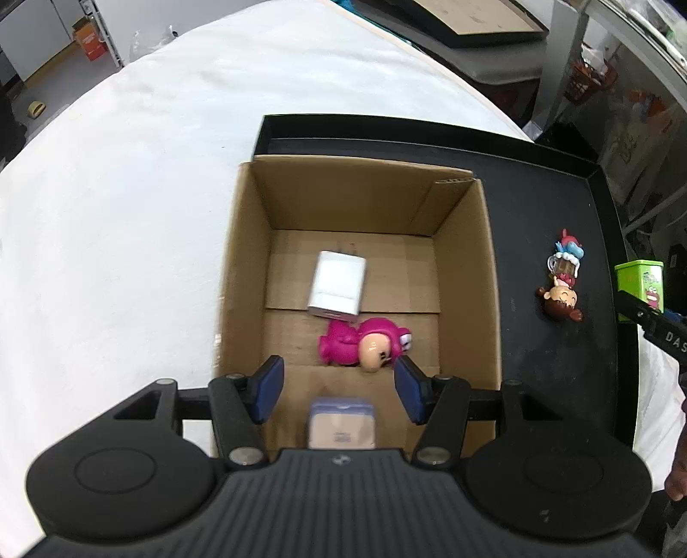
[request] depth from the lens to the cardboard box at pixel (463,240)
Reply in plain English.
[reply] About 21.1 centimeters.
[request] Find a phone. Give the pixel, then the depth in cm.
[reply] I can't see the phone here.
